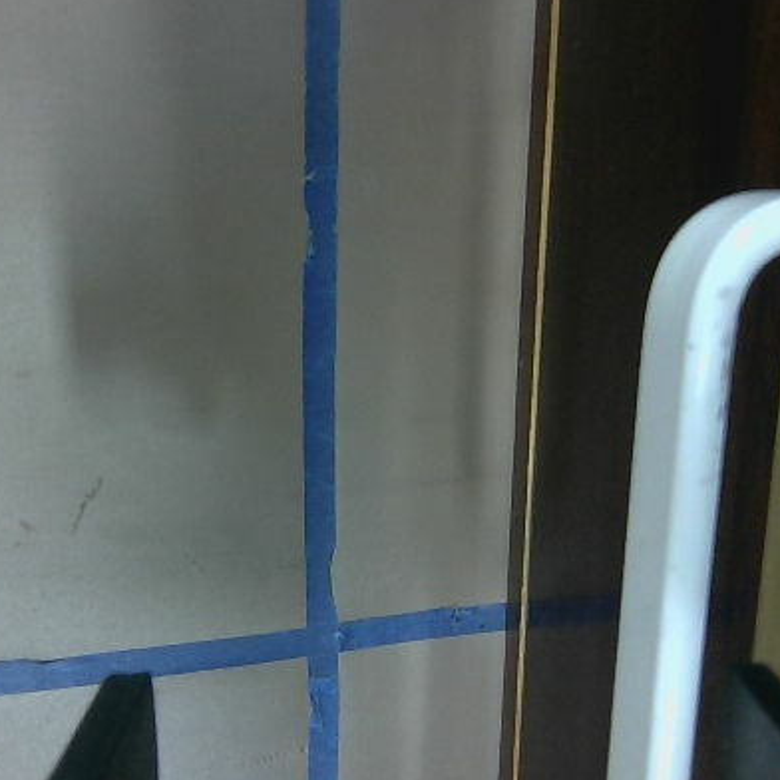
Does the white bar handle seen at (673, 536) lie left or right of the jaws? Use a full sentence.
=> From the hand's current position, the white bar handle seen at (673, 536) is to the right.
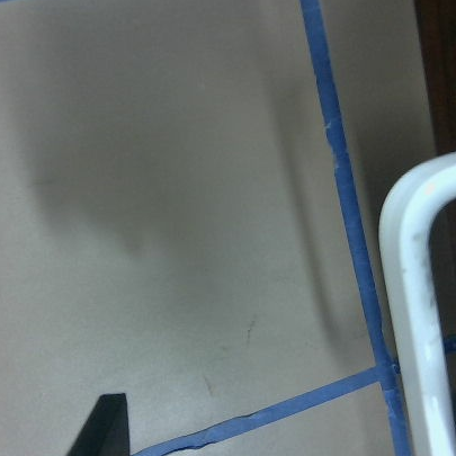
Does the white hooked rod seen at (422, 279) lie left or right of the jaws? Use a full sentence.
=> From the hand's current position, the white hooked rod seen at (422, 279) is to the right.
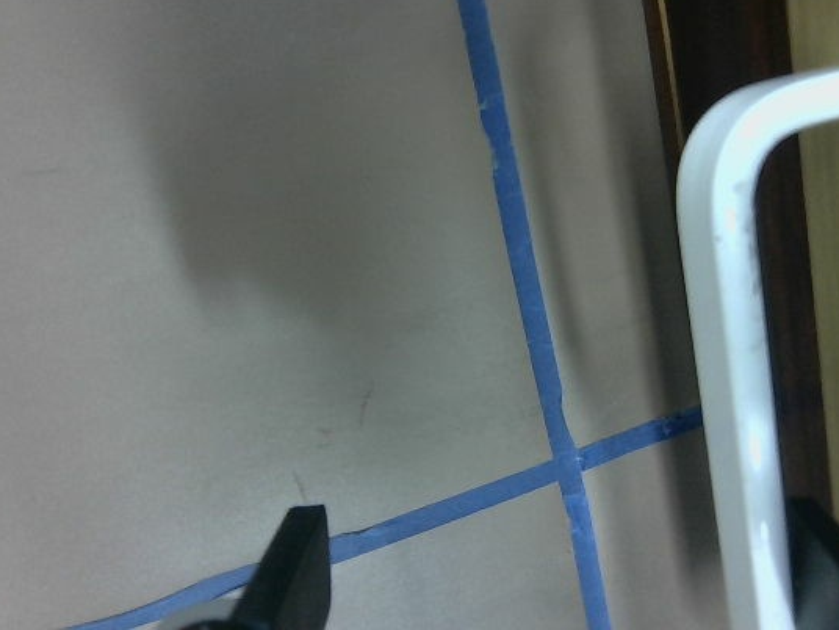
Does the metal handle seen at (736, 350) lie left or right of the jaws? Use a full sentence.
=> From the hand's current position, the metal handle seen at (736, 350) is to the right.
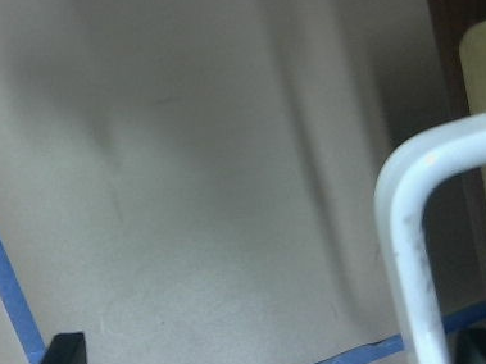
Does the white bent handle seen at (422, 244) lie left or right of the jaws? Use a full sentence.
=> From the hand's current position, the white bent handle seen at (422, 244) is to the right.
